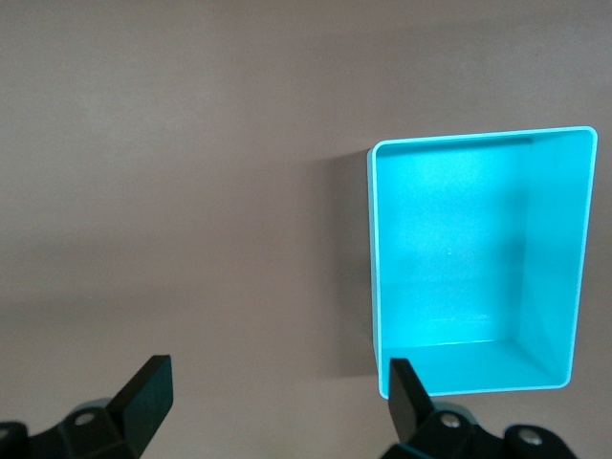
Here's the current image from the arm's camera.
Q1. How far away does the spot at (283, 183) sit from the point where this was shot (centimetres)?
A1. ~50.7 cm

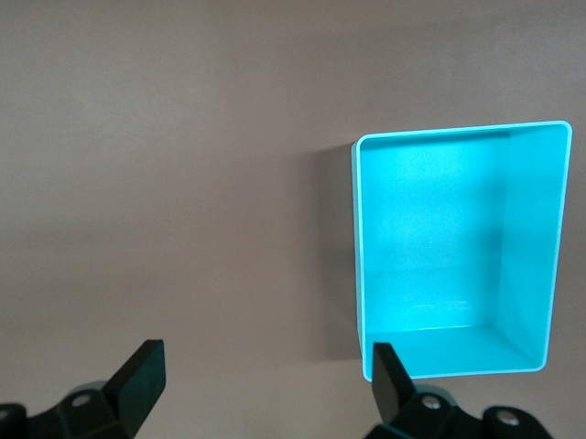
Q2. How far away does the spot at (326, 394) sit from the point where this was shot (centimetres)?
A2. ~59.1 cm

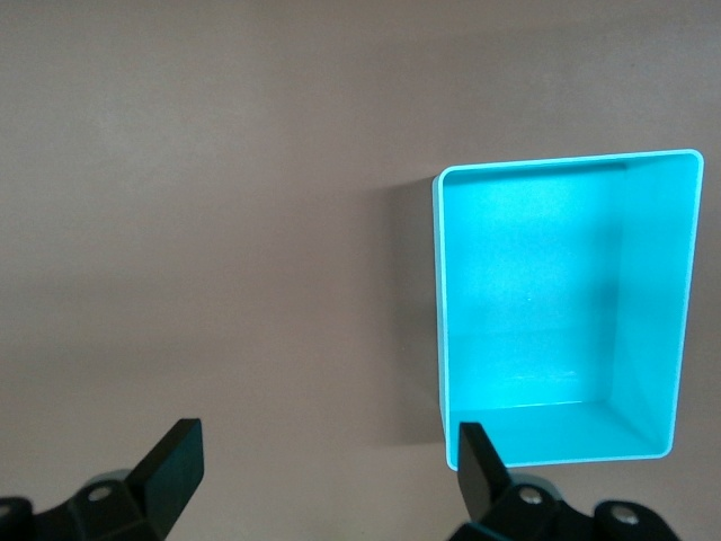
Q3. How far away does the spot at (118, 460) sit from the point where this was shot (centimetres)?
A3. ~58.1 cm

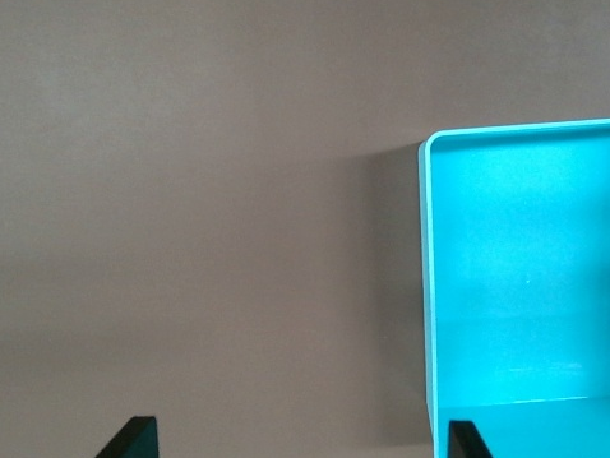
Q4. How far away does the spot at (587, 188) sit from the point where this was shot (centimetres)?
A4. ~48.7 cm

